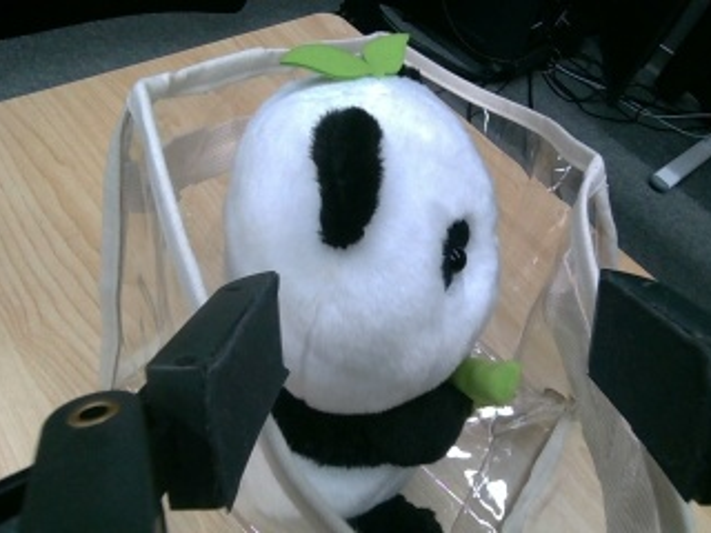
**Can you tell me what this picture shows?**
A black and white plush panda with green leaves on its head sits in a clear, pale-edged bag on a wooden table, with dark gripper fingers on either side.

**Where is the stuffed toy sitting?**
The stuffed toy is inside a clear plastic bag on a wooden table.

**Estimate depth: the panda located at x=369, y=247. (in centimeters) A rough figure will do.**
The panda located at x=369, y=247 sits about 14 cm away.

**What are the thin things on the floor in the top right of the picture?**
Tangled cables

